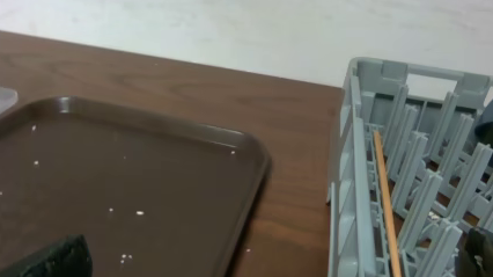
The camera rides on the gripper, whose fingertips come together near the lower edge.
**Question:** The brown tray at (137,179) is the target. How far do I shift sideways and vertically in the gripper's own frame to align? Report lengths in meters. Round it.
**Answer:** The sideways and vertical offset from the gripper's axis to the brown tray at (137,179) is 0.13 m to the left and 0.13 m down.

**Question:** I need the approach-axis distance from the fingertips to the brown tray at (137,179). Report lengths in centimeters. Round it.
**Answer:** The approach-axis offset between the TCP and the brown tray at (137,179) is 24 cm.

